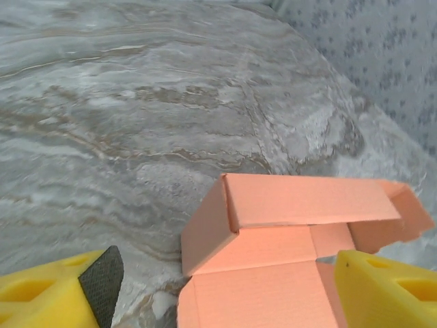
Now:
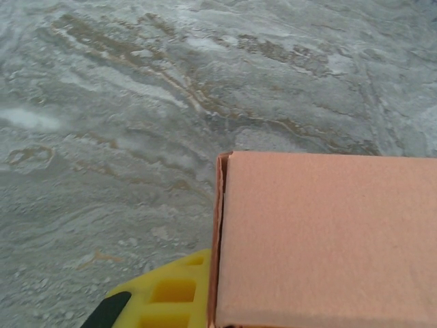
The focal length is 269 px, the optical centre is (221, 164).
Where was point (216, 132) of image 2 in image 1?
[119, 173]
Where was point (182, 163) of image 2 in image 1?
[91, 203]
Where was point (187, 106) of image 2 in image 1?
[92, 157]
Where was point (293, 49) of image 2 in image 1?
[186, 90]
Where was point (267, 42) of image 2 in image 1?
[162, 89]
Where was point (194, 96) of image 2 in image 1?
[98, 147]
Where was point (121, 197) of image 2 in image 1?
[39, 240]
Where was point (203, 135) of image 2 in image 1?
[107, 177]
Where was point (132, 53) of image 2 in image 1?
[39, 122]
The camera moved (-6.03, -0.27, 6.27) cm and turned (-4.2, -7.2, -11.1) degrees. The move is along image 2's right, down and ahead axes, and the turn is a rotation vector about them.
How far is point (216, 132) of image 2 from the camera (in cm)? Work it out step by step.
Same point in image 1: (119, 173)
Lens distortion: small
Corrected for the turn = (119, 173) rotated by (4.2, 7.2, 11.1) degrees = (158, 137)
Disparity in x = 158 - 216 = -58 px
Pixels from centre = 158 - 221 = -63 px
Depth = (focal length * move right - pixels from centre * move ahead) / disparity = (269 * (-6.03) - (-63) * 6.27) / (-58) = (-1622.07 - (-395.01)) / (-58) = -1227.06 / (-58) = 21.2 cm
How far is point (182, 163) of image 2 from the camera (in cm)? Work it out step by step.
Same point in image 1: (91, 203)
Lens distortion: small
Corrected for the turn = (91, 203) rotated by (4.2, 7.2, 11.1) degrees = (128, 161)
Disparity in x = 128 - 182 = -54 px
Pixels from centre = 128 - 221 = -93 px
Depth = (focal length * move right - pixels from centre * move ahead) / disparity = (269 * (-6.03) - (-93) * 6.27) / (-54) = (-1622.07 - (-583.11)) / (-54) = -1038.96 / (-54) = 19.2 cm
